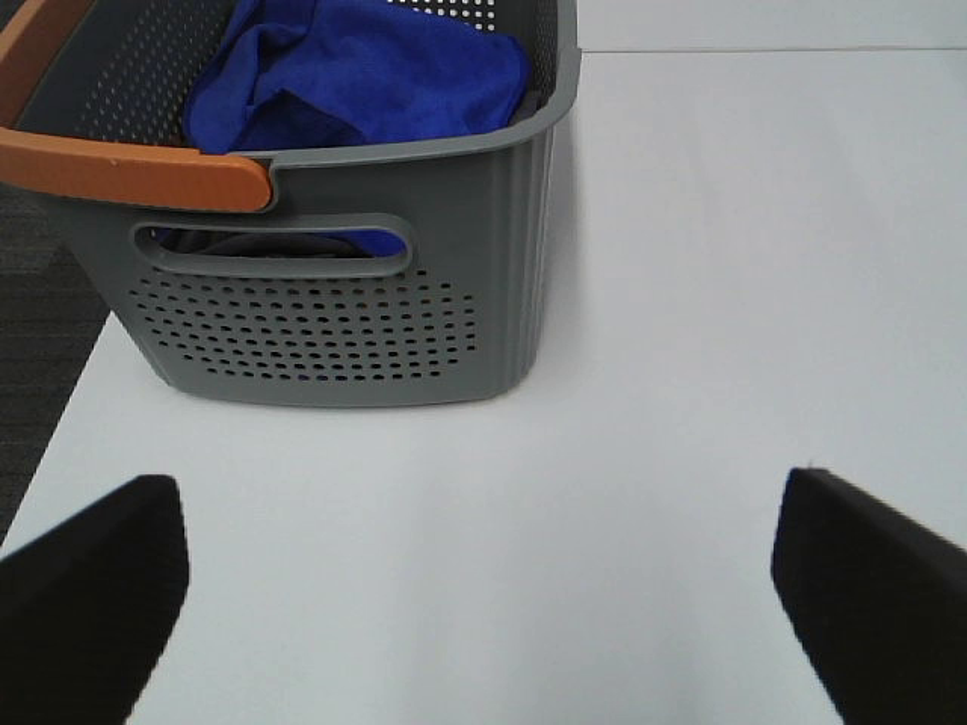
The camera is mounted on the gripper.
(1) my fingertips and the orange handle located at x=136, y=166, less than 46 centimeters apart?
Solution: Yes.
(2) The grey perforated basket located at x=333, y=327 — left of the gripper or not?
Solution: Yes.
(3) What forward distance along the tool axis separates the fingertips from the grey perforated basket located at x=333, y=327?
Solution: Roughly 9.6 inches ahead of the tips.
